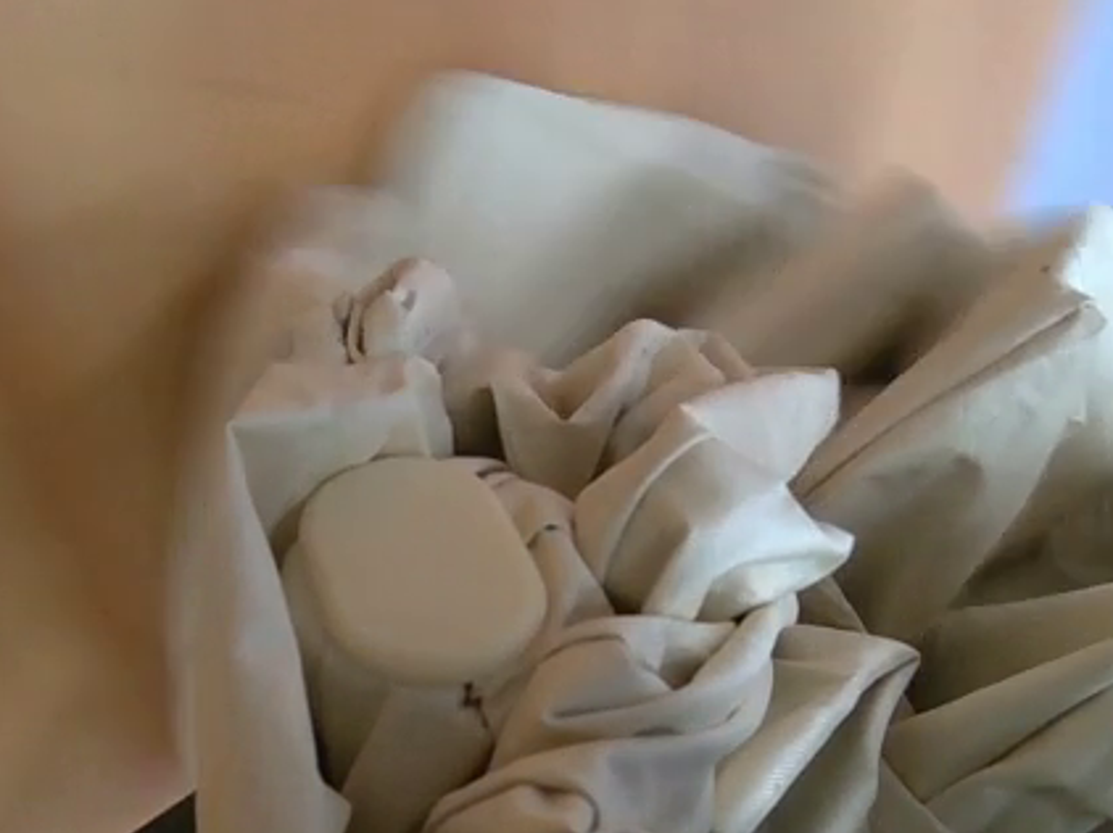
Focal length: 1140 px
[request] Please work out how wide the round cream tip cap at (412, 557) is. [cm]
[reply] 1.7 centimeters.
[request] What depth does the camera see the round cream tip cap at (412, 557) at?
A: 17.1 centimeters
B: 62.2 centimeters
C: 9.0 centimeters
D: 32.6 centimeters
[reply] C
